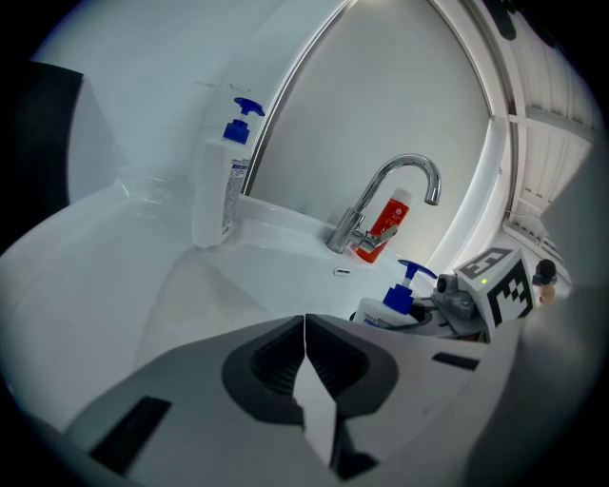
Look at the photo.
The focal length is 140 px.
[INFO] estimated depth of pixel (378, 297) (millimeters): 439
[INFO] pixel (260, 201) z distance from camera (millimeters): 291
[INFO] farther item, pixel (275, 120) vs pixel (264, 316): pixel (275, 120)
